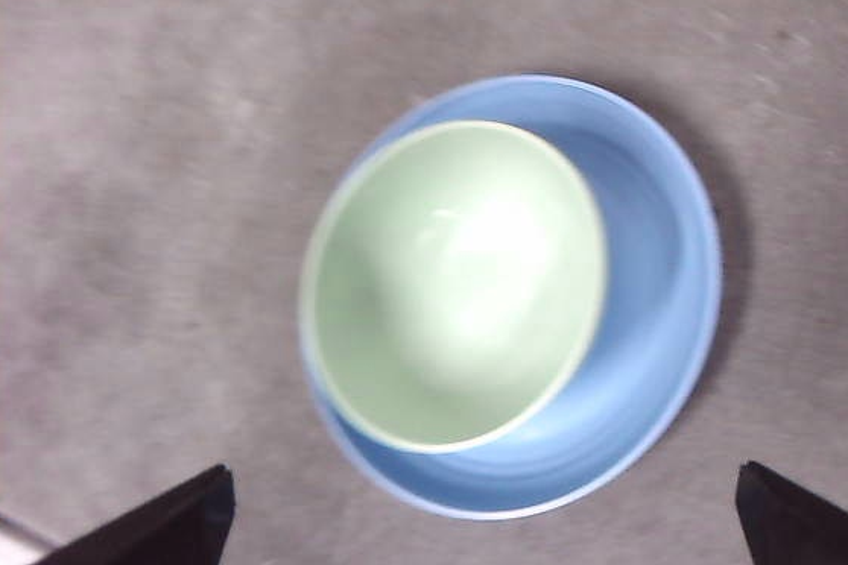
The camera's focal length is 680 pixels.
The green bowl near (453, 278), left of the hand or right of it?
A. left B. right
A
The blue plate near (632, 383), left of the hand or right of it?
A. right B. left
A
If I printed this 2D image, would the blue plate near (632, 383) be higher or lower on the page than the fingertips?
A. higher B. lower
A
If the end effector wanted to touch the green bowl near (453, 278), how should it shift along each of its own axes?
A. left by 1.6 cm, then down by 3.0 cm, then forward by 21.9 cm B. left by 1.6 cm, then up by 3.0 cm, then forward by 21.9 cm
A
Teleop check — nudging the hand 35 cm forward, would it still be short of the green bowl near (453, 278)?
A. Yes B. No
B
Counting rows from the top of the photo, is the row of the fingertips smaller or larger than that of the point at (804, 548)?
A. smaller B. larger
A
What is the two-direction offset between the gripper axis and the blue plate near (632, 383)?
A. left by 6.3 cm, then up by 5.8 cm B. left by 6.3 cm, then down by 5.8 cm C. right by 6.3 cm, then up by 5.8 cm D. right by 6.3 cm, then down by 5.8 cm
D
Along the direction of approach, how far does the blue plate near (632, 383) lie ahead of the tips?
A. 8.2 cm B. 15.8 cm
B
